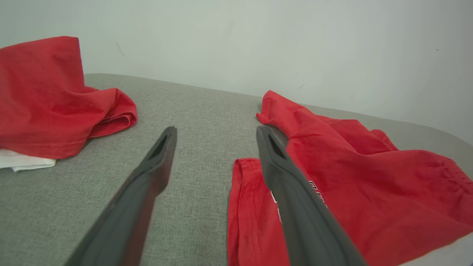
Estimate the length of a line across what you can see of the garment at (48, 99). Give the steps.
True size ≈ 12.8 cm
Edge pixels: (48, 38), (49, 158)
Size in pixels = sqrt((49 - 48)^2 + (158 - 38)^2) = 120 px
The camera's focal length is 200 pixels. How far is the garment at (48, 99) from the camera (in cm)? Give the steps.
Depth = focal length * true size / size in pixels = 200 * 12.8 / 120 = 21.3 cm
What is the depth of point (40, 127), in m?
0.20
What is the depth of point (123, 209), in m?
0.06
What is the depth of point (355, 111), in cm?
65.1
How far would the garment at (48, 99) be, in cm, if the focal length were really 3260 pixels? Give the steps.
Depth = focal length * true size / size in pixels = 3260 * 12.8 / 120 = 347.7 cm
